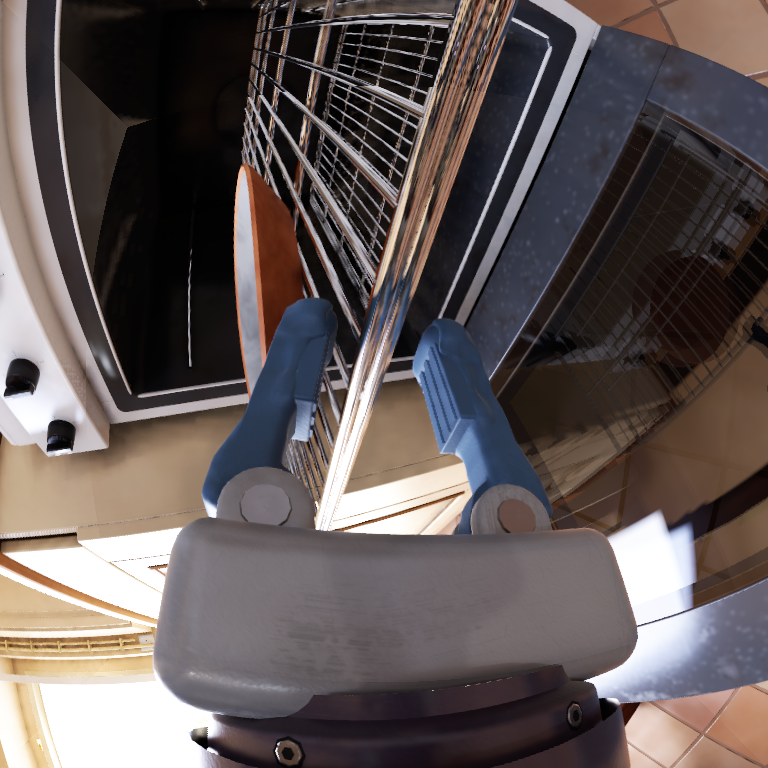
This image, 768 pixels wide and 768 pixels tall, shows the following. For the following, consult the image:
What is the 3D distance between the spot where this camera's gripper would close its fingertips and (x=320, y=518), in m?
0.140

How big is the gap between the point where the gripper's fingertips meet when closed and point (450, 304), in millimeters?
391

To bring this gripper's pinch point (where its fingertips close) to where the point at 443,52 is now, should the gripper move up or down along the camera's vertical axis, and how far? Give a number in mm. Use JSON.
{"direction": "up", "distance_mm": 48}

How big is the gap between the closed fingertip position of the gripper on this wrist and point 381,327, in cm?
1.7

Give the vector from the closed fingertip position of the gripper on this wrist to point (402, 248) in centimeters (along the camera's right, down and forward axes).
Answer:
(0.7, -1.7, -3.7)

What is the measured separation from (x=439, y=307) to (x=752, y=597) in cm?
47.7

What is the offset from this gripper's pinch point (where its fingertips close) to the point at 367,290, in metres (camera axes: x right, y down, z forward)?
(-0.026, -0.145, 0.515)

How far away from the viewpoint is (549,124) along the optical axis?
311mm

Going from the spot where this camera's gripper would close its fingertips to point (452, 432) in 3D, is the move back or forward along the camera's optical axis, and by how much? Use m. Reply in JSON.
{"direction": "back", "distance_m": 0.025}

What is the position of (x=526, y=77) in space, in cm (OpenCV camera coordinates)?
(14.3, -30.7, 27.5)

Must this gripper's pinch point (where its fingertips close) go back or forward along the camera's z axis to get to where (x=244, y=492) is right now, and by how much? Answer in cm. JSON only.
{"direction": "back", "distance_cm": 5.8}

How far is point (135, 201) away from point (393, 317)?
1.832 ft

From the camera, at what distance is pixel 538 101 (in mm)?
285

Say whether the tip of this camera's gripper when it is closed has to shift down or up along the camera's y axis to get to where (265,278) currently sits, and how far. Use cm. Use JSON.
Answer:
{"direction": "up", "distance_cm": 2.6}

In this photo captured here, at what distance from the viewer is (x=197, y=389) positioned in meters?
0.437

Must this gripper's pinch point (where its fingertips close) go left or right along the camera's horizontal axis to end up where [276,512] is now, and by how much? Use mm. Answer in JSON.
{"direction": "left", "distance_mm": 16}

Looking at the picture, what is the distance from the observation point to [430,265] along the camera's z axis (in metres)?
0.504

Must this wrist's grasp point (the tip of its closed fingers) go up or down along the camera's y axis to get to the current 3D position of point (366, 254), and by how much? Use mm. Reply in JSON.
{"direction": "up", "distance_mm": 21}

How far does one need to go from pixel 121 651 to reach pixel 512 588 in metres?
2.232

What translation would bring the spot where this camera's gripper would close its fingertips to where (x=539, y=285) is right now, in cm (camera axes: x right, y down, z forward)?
(15.6, -8.2, 22.2)
